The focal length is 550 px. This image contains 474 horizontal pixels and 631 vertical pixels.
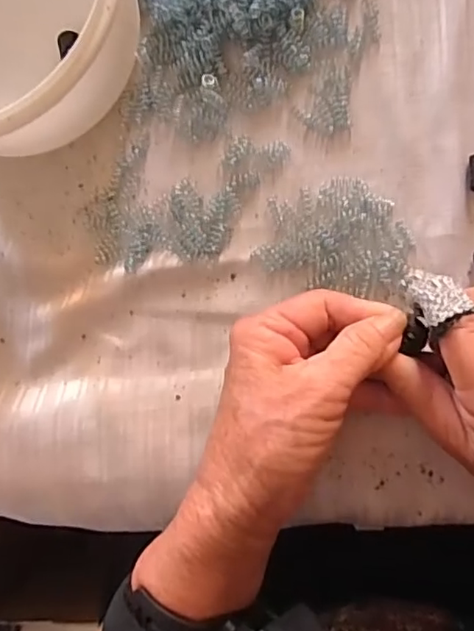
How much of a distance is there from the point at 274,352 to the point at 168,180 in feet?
0.416

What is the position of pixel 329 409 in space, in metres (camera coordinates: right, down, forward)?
(0.037, 0.036, 0.227)

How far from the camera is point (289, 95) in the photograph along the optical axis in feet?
0.980

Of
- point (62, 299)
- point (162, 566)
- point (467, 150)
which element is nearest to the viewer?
point (162, 566)

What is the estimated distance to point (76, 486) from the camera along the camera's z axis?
0.314m

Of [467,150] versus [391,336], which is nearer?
[391,336]

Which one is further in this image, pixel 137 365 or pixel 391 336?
pixel 137 365

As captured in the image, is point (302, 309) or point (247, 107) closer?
point (302, 309)

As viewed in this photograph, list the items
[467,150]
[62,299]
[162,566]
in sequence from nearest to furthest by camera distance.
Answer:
1. [162,566]
2. [467,150]
3. [62,299]

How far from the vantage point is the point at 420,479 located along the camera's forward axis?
0.291m

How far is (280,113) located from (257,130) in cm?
1.5

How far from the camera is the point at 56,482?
0.316 m

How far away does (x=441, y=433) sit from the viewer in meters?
0.253

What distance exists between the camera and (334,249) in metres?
0.293

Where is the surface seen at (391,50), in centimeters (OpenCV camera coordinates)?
(8.5, -14.7, 29.1)

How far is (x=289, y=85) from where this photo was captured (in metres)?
0.297

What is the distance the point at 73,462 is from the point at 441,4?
1.056ft

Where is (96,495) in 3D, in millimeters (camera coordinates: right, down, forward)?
(-78, 98, 314)

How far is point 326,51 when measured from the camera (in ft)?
0.958

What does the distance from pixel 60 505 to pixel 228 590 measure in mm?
122

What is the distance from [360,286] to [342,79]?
0.114 metres

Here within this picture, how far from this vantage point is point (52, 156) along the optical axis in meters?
0.315

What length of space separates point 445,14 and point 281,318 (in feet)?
0.629
